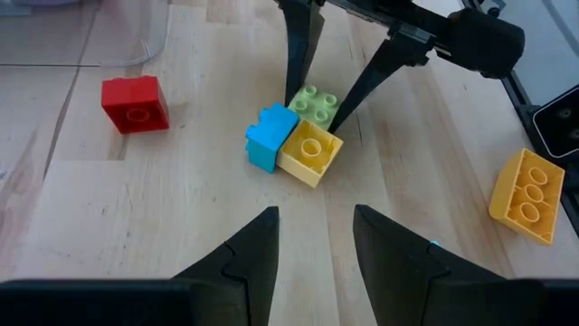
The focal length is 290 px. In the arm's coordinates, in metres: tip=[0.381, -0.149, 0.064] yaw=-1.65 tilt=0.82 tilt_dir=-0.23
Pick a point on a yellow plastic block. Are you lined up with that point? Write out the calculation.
Yellow plastic block: at (523, 206)
Going straight down, the gripper lands at: (289, 254)
Gap right in the picture ≈ 0.154 m
Gap up in the picture ≈ 0.030 m
Picture right, in the arm's axes = (cos(yaw), sin(yaw)) = (cos(-1.65), sin(-1.65)) = (-0.079, -0.997)
Picture up, in the arm's axes = (-sin(yaw), cos(yaw)) = (0.997, -0.079)
Move = gap right * picture right + gap up * picture up = 0.154 * (-0.079, -0.997) + 0.030 * (0.997, -0.079) = (0.018, -0.156) m
New position = tip + move = (0.381, -0.149) + (0.018, -0.156) = (0.399, -0.305) m
Distance to move = sqrt(0.018^2 + (-0.156)^2) = 0.157 m
Lined up (within 0.02 m)? 0.157 >= 0.02, so no
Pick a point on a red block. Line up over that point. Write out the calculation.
Red block: at (133, 100)
Going straight down, the gripper lands at: (289, 254)
Gap right in the picture ≈ -0.100 m
Gap up in the picture ≈ 0.082 m
Picture right, in the arm's axes = (cos(yaw), sin(yaw)) = (cos(-1.65), sin(-1.65)) = (-0.079, -0.997)
Picture up, in the arm's axes = (-sin(yaw), cos(yaw)) = (0.997, -0.079)
Move = gap right * picture right + gap up * picture up = -0.100 * (-0.079, -0.997) + 0.082 * (0.997, -0.079) = (0.090, 0.093) m
New position = tip + move = (0.381, -0.149) + (0.090, 0.093) = (0.471, -0.056) m
Distance to move = sqrt(0.090^2 + 0.093^2) = 0.129 m
Lined up to begin with (within 0.02 m)? 0.129 >= 0.02, so no
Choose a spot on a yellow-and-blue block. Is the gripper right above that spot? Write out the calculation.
Yellow-and-blue block: at (266, 135)
Going straight down, the gripper lands at: (289, 254)
Gap right in the picture ≈ -0.019 m
Gap up in the picture ≈ 0.064 m
Picture right, in the arm's axes = (cos(yaw), sin(yaw)) = (cos(-1.65), sin(-1.65)) = (-0.079, -0.997)
Picture up, in the arm's axes = (-sin(yaw), cos(yaw)) = (0.997, -0.079)
Move = gap right * picture right + gap up * picture up = -0.019 * (-0.079, -0.997) + 0.064 * (0.997, -0.079) = (0.065, 0.014) m
New position = tip + move = (0.381, -0.149) + (0.065, 0.014) = (0.446, -0.135) m
Distance to move = sqrt(0.065^2 + 0.014^2) = 0.066 m
Lined up (within 0.02 m)? 0.066 >= 0.02, so no
